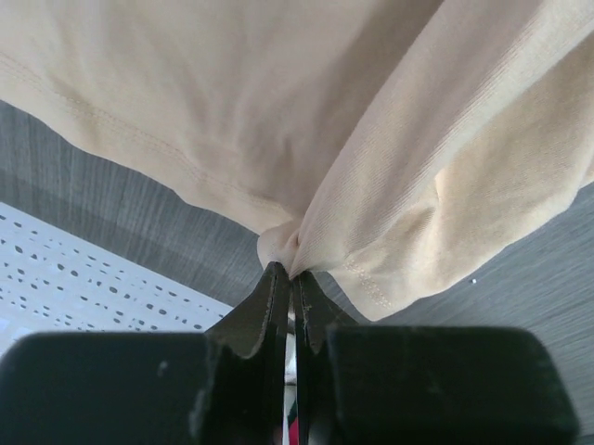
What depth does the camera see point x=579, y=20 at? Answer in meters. around 0.100 meters
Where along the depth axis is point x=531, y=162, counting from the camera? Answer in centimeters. around 14.4 centimeters
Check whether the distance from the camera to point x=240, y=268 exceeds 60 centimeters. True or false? false
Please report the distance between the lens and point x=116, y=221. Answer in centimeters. around 21.9 centimeters
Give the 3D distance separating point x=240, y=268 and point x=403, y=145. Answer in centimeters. around 13.9 centimeters
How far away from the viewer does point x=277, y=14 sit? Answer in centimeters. around 12.7 centimeters
